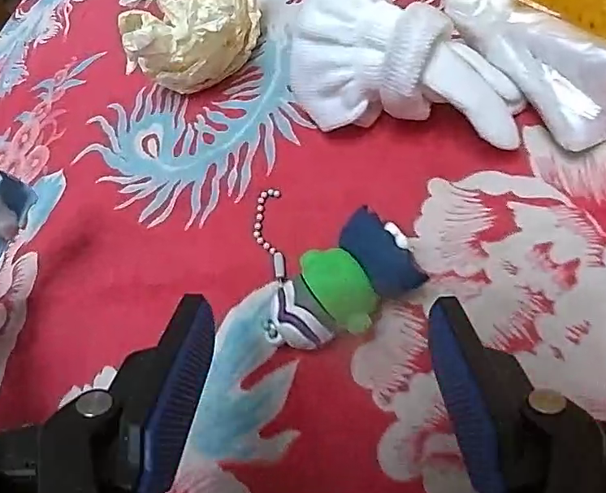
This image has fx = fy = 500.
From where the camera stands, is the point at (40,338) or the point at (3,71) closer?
The point at (40,338)

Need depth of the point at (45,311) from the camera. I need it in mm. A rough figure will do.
187 millimeters

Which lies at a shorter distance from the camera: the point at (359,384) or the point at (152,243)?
The point at (359,384)

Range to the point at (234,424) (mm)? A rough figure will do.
146 millimeters

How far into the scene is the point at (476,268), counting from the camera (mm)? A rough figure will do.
145 millimeters

